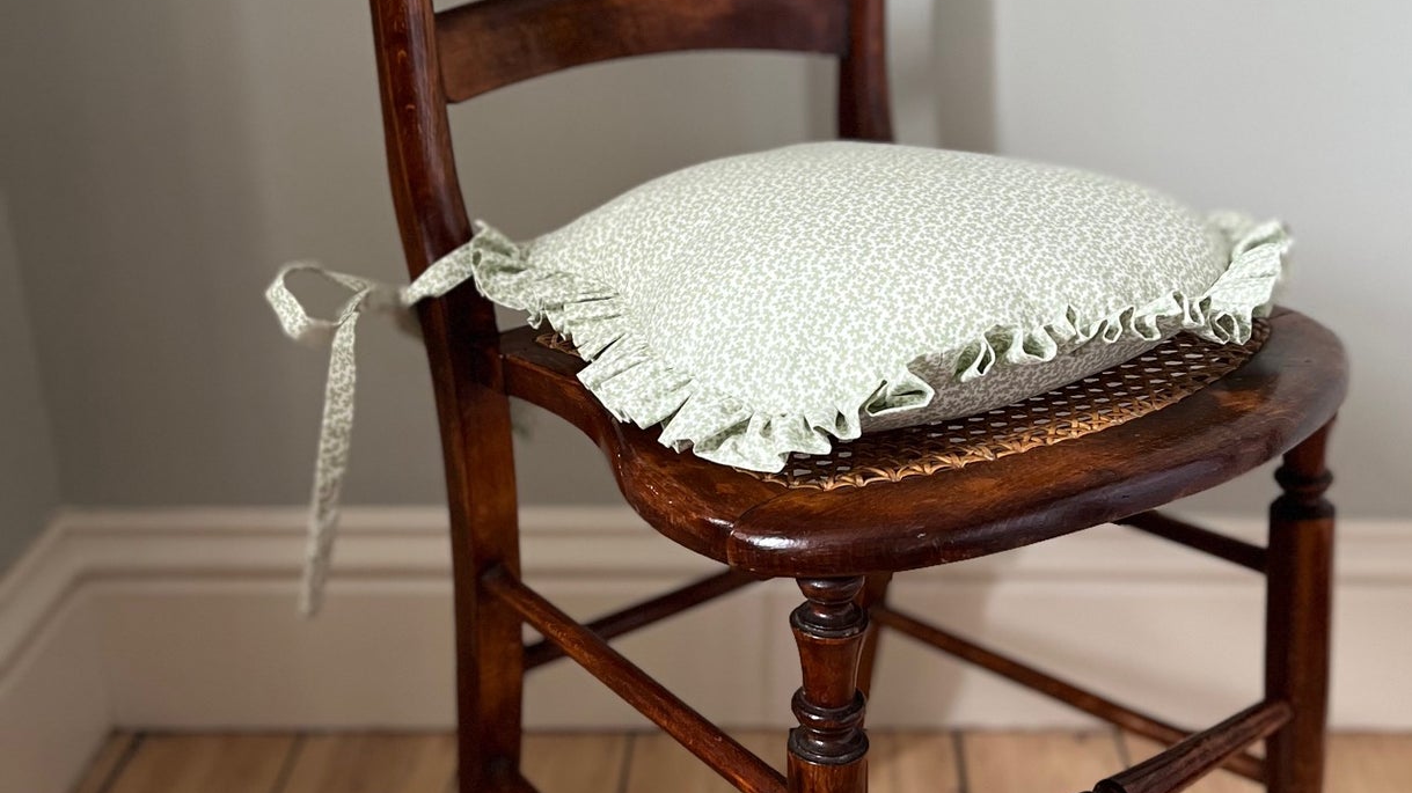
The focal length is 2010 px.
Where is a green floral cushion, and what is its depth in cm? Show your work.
Pixel: (849, 293)
Opposite edges: (286, 329), (1286, 249)
Apparent span = √((1286 − 286)² + (329 − 249)²) = 1003 px
Real span ≈ 44.8 cm
Distance = focal length × real span / apparent span = 2010 × 44.8 / 1003 = 89.8 cm
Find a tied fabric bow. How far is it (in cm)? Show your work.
Pixel: (339, 365)
Opposite edges: (300, 601), (478, 226)
Apparent span = √((478 − 300)² + (601 − 226)²) = 415 px
Real span ≈ 20.5 cm
Distance = focal length × real span / apparent span = 2010 × 20.5 / 415 = 99.3 cm
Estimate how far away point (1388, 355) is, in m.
1.335
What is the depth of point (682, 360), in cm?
86.7
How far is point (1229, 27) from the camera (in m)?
1.262
